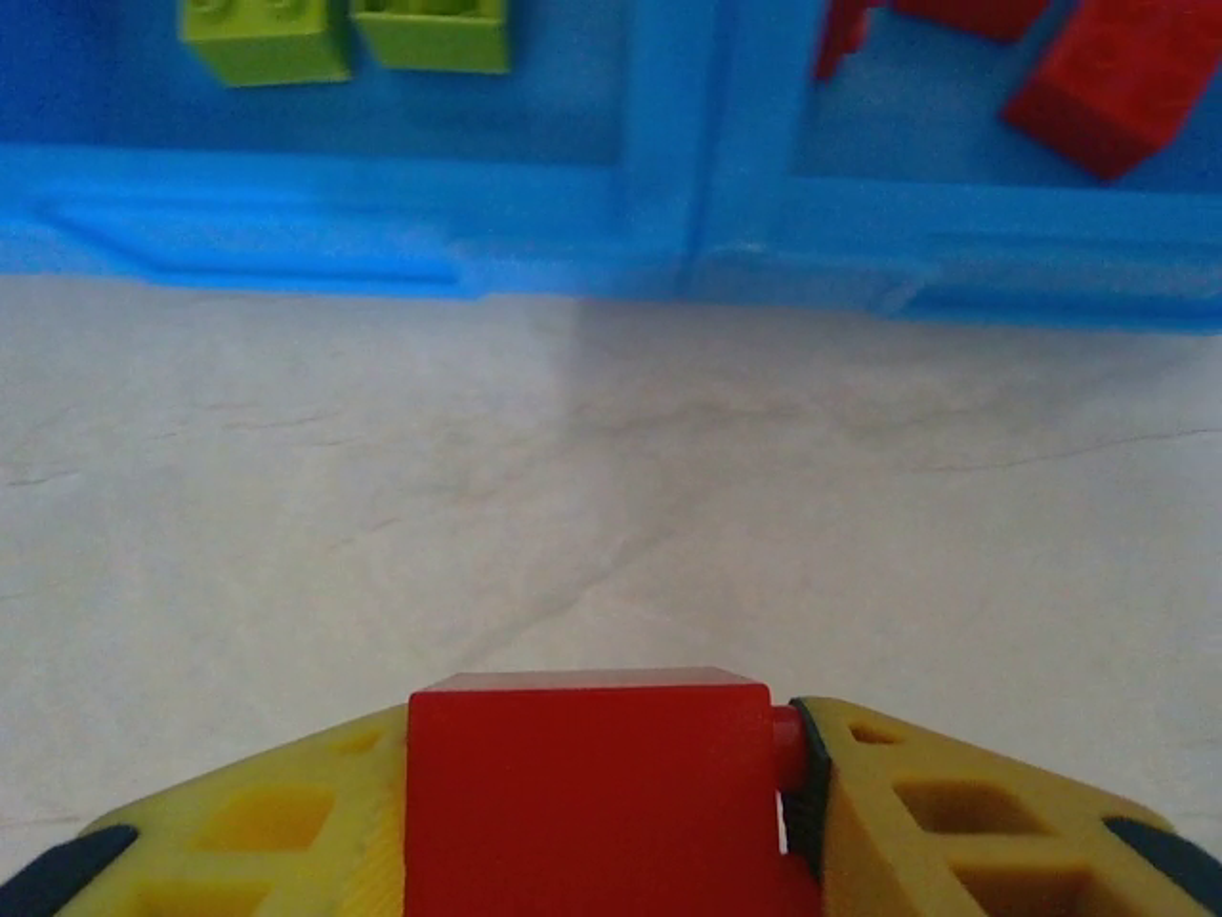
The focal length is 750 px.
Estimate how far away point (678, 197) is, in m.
0.12
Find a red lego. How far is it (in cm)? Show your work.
Position in the image: (537, 772)
Endpoints: (407, 793), (776, 793)
Size in the image = 776 - 407 = 369 px
Real size ~ 3.6 cm
Depth = focal length * real size / size in the image = 750 * 3.6 / 369 = 7.3 cm
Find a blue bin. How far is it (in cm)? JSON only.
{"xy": [875, 190], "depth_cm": 12.4}
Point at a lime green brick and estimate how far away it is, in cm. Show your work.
Position in the image: (256, 42)
Endpoints: (186, 42), (350, 42)
Size in the image = 350 - 186 = 164 px
Real size ~ 3.5 cm
Depth = focal length * real size / size in the image = 750 * 3.5 / 164 = 16.0 cm
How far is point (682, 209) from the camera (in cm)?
11.7
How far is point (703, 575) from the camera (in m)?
0.18
